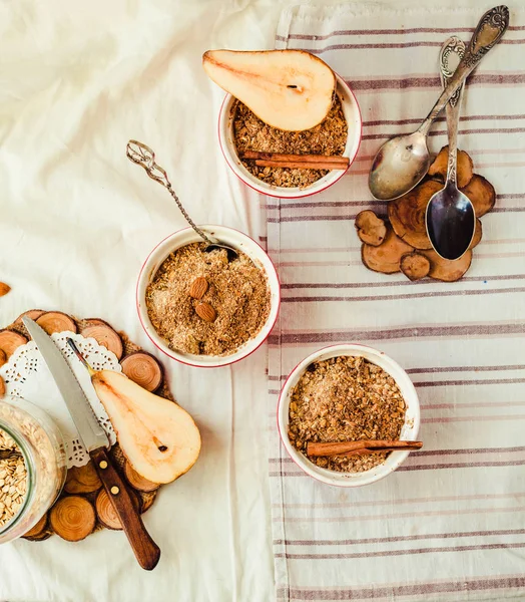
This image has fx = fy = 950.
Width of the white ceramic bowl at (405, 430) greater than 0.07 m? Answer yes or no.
yes
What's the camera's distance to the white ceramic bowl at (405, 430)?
The camera is separated from the white ceramic bowl at (405, 430) by 0.715 m.
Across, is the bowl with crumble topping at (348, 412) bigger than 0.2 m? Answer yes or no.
no
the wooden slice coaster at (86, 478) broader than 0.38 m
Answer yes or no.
no
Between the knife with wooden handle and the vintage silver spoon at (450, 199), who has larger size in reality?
For the knife with wooden handle versus the vintage silver spoon at (450, 199), the larger object is the knife with wooden handle.
